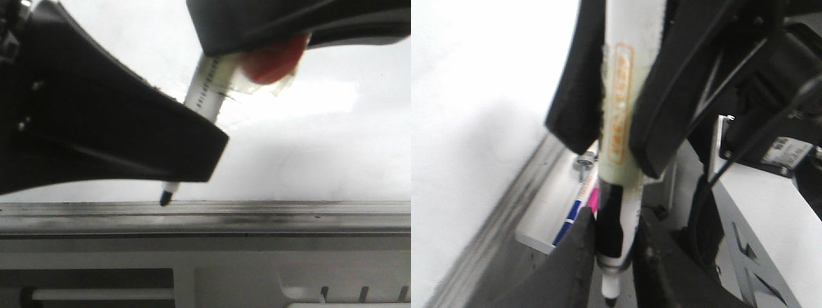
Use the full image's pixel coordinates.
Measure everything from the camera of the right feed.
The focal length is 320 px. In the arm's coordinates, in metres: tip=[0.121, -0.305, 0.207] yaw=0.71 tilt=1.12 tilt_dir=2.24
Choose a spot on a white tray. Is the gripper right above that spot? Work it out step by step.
White tray: pixel (540, 232)
Spot straight below the gripper: (615, 230)
Offset right in the picture ≈ -0.059 m
Offset up in the picture ≈ 0.129 m
Picture right, in the arm's axes = (cos(yaw), sin(yaw)) = (cos(0.71), sin(0.71)) = (0.758, 0.652)
Picture up, in the arm's axes = (-sin(yaw), cos(yaw)) = (-0.652, 0.758)
Move = offset right × picture right + offset up × picture up = -0.059 × (0.758, 0.652) + 0.129 × (-0.652, 0.758) = (-0.129, 0.059) m
New position = tip + move = (0.121, -0.305) + (-0.129, 0.059) = (-0.008, -0.246) m
Distance to move = √((-0.129)² + 0.059²) = 0.142 m
Lined up (within 0.02 m)? 0.142 ≥ 0.02, so no
